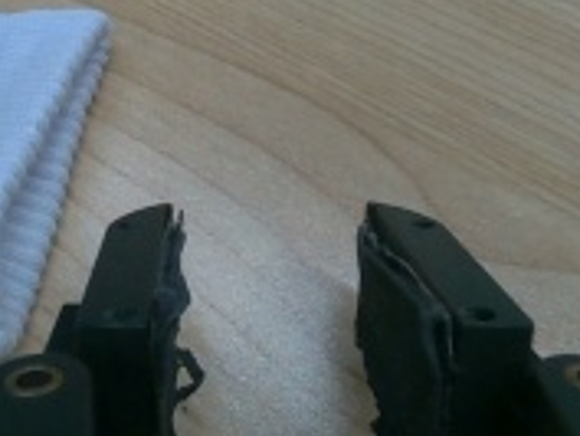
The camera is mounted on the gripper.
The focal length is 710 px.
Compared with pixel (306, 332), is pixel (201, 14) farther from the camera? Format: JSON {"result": true}
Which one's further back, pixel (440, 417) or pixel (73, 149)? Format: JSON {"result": "pixel (73, 149)"}
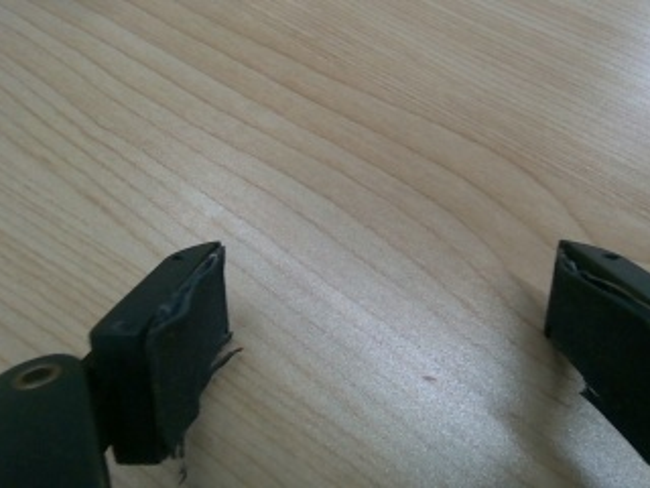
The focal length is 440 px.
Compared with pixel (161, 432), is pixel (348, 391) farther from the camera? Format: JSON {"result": true}
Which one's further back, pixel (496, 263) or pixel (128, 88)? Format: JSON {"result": "pixel (128, 88)"}
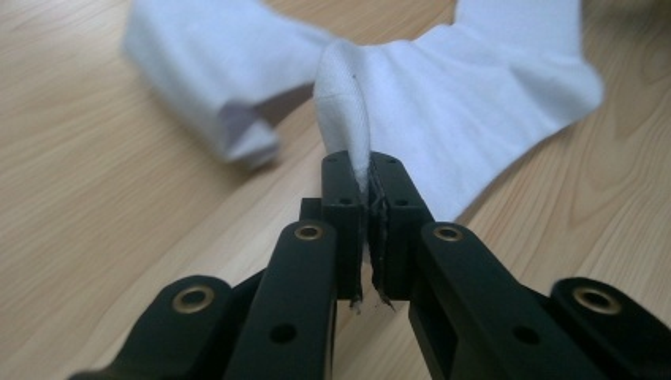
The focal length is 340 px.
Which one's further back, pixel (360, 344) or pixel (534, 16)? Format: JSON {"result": "pixel (534, 16)"}
